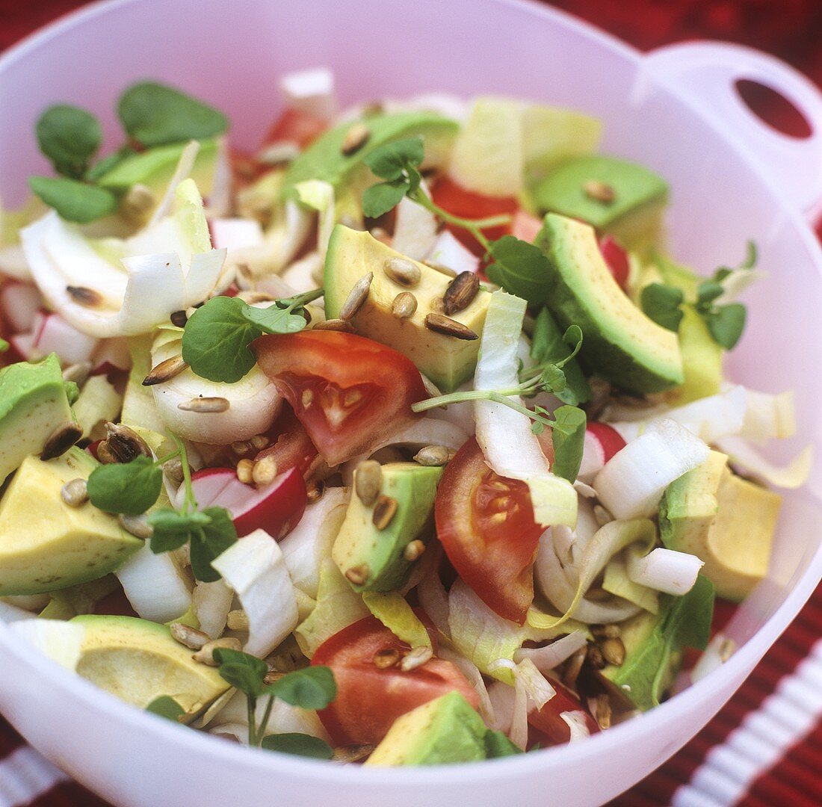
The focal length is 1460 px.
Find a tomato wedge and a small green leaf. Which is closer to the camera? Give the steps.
Tomato wedge: at (488, 532), depth ≈ 29.5 cm
Small green leaf: at (167, 115), depth ≈ 38.8 cm
Depths: 29.5 < 38.8
Closer to the camera: tomato wedge
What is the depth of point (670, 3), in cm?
49.6
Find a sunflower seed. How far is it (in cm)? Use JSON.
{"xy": [449, 327], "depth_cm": 30.2}
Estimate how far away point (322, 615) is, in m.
0.299
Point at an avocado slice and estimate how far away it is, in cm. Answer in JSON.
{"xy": [605, 313], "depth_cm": 32.2}
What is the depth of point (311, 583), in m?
0.304
